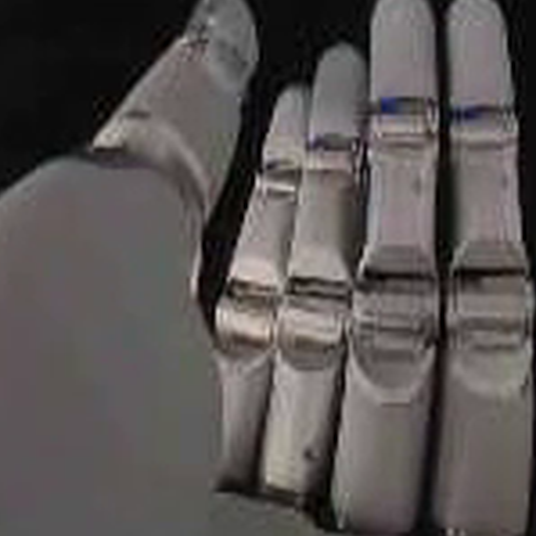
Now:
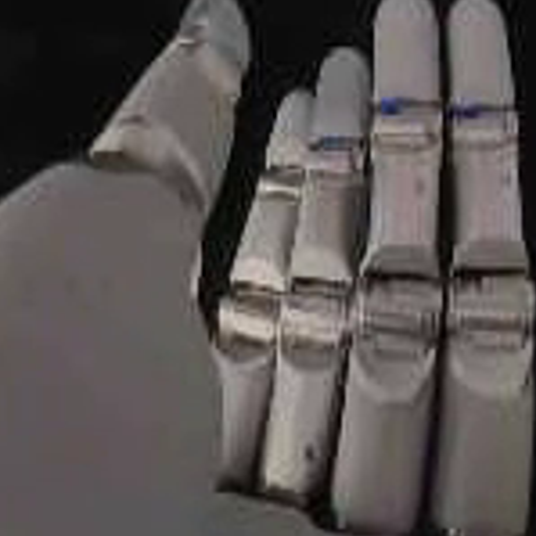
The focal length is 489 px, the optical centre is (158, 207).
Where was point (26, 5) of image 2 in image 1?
[44, 19]
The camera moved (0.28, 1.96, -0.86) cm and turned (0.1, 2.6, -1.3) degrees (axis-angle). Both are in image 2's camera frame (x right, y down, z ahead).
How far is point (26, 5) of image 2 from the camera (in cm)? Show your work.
Match in image 1: (44, 19)
Lens distortion: too large to triangulate
Estimated depth ≈ 82.7 cm
